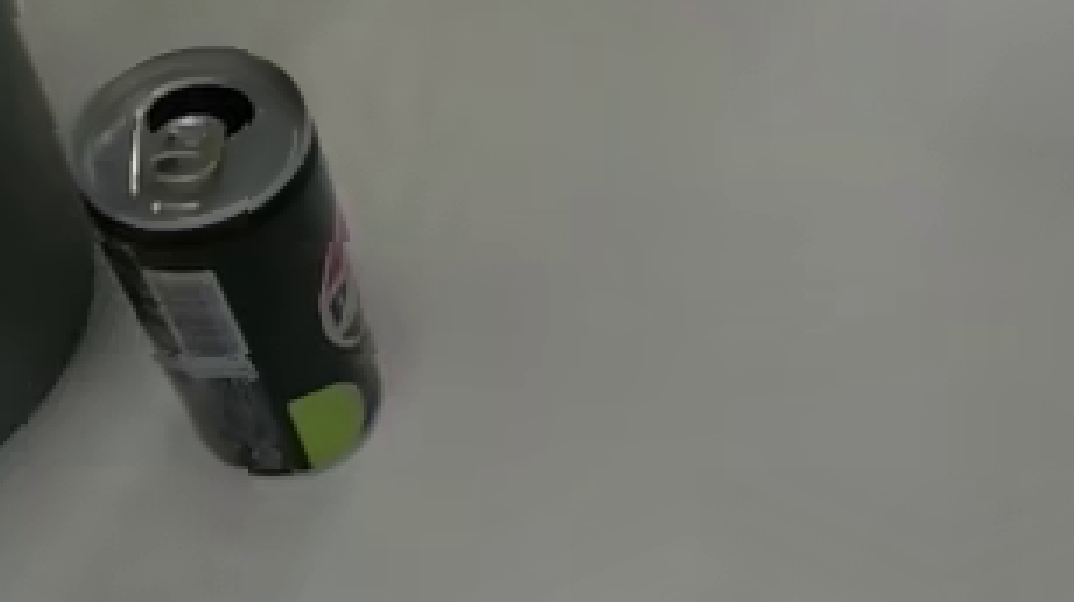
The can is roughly 50 millimeters across.
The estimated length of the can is 109 millimeters.
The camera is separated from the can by 285 millimeters.
